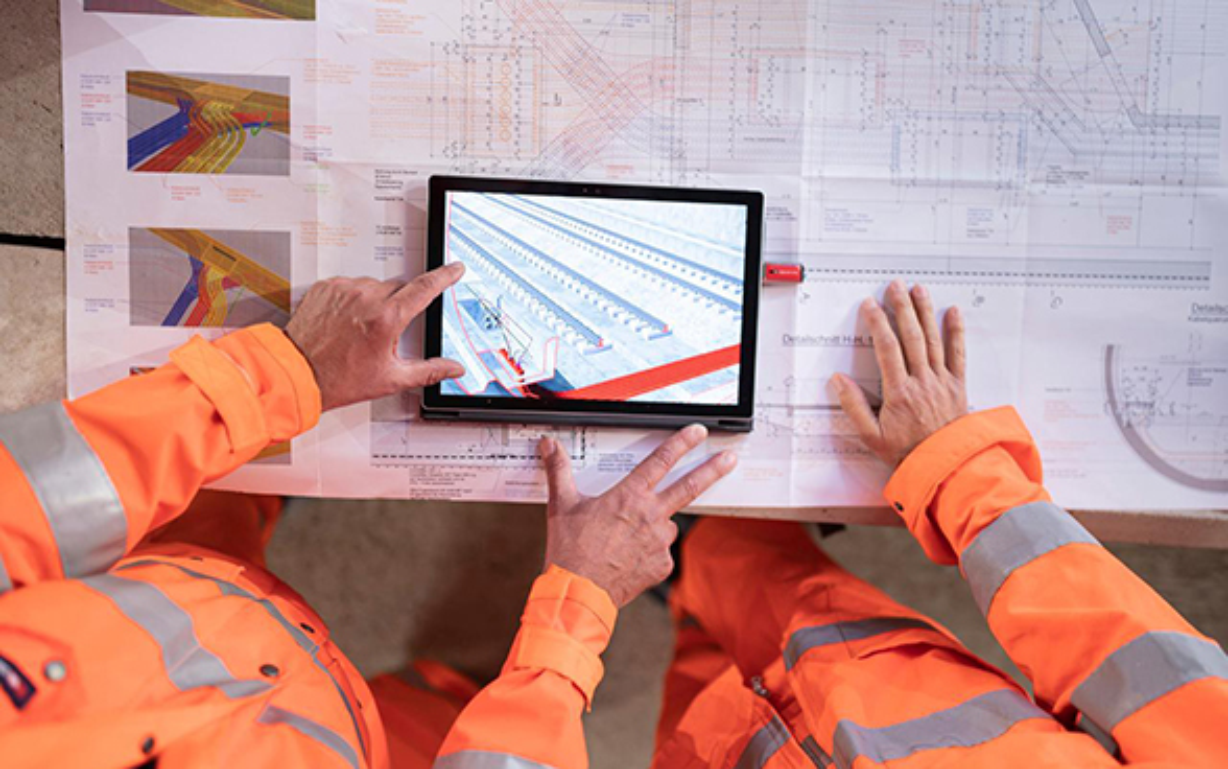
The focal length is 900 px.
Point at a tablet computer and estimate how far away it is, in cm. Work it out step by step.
Position in the image: (594, 301)
Edge pixels: (435, 301), (757, 314)
Size in the image = √((757 - 435)² + (314 - 301)²) = 322 px
Real size ≈ 28.8 cm
Depth = focal length · real size / size in the image = 900 · 28.8 / 322 = 80.5 cm
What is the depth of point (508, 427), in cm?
83.7
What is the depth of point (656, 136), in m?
0.825
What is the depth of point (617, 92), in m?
0.822
